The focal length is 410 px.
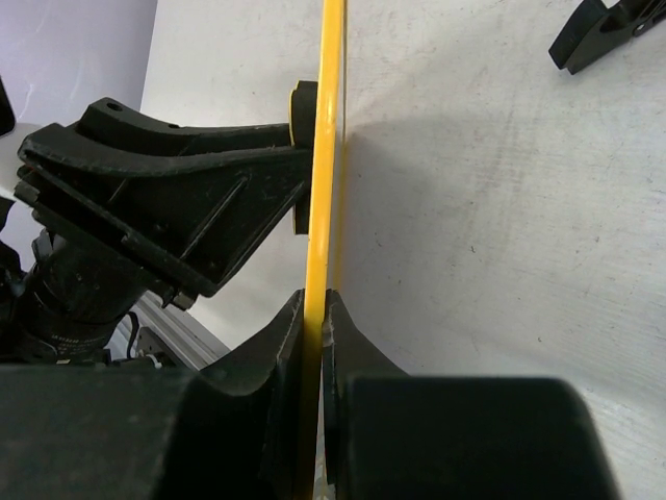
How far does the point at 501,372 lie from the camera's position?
228mm

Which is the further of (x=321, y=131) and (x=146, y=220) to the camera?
(x=146, y=220)

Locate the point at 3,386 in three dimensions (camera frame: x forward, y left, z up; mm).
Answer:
(34, 28, -11)

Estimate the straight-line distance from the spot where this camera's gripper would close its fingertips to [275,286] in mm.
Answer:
236

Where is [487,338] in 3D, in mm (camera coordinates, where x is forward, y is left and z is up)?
(235, -89, -47)

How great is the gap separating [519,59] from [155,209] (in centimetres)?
21.4

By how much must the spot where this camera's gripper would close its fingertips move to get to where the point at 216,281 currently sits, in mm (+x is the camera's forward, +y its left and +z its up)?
(45, 49, 4)

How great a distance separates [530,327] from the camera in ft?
0.717

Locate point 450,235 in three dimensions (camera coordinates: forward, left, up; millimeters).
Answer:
(257, -73, 13)

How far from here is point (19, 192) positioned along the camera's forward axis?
6.62 inches

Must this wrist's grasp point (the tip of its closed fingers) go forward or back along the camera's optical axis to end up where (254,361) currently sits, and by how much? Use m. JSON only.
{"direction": "back", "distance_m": 0.064}

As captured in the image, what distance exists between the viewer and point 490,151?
0.241 metres

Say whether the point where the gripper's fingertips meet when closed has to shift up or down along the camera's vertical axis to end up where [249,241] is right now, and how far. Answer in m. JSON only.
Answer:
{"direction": "up", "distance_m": 0.024}

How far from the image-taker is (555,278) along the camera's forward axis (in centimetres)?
21.1

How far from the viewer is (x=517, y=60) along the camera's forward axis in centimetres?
23.3

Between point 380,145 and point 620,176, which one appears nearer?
point 620,176

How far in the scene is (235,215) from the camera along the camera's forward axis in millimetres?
190

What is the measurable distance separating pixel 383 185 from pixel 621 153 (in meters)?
0.145

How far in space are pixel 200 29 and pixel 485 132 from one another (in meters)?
0.449

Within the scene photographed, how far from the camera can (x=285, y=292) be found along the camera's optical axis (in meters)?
0.368

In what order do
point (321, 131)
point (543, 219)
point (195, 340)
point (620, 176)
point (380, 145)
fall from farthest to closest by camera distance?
1. point (195, 340)
2. point (380, 145)
3. point (543, 219)
4. point (620, 176)
5. point (321, 131)

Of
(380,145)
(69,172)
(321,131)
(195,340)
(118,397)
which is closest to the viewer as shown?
(118,397)

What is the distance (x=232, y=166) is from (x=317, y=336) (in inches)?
4.01

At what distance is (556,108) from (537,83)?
19 mm

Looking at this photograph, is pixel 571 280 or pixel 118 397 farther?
pixel 571 280

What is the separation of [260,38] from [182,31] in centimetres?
21.6

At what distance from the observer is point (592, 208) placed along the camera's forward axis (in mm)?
201
